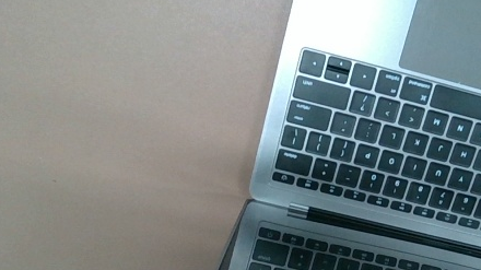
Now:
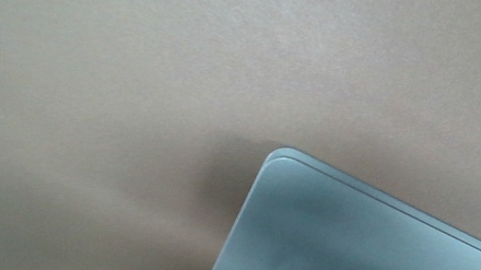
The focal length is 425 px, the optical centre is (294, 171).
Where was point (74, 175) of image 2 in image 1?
out of view
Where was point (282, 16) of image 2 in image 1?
out of view
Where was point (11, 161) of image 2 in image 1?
out of view
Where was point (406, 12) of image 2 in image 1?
out of view
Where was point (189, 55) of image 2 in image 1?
out of view
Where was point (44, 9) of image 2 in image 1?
out of view
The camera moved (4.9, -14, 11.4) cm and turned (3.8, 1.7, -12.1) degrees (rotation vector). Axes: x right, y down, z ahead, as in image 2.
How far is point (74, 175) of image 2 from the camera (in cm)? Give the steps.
Match in image 1: out of view, so can't triangulate
Estimated depth ≈ 18.7 cm
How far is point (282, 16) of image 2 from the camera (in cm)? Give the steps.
Match in image 1: out of view, so can't triangulate
Estimated depth ≈ 17.6 cm
